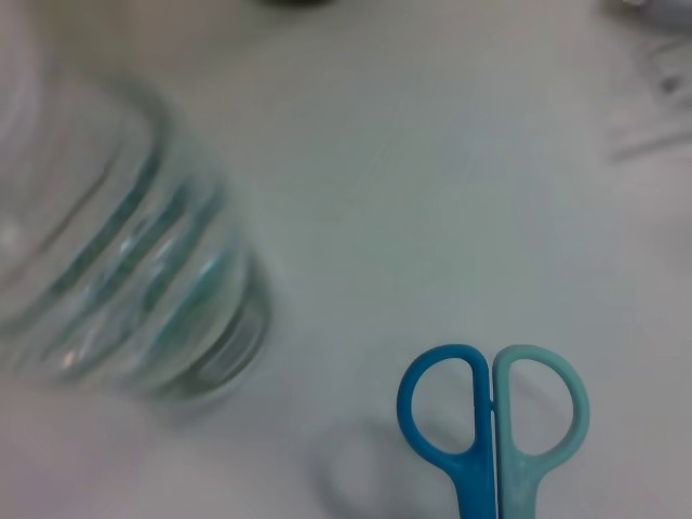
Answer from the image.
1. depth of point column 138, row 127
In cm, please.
~25.5 cm
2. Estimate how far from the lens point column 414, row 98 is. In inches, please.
~10.2 in
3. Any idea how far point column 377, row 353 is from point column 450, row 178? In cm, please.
~7.2 cm
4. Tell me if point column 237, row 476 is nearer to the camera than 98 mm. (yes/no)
no
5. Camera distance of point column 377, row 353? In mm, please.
~236 mm
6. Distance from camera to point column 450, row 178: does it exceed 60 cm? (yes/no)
no
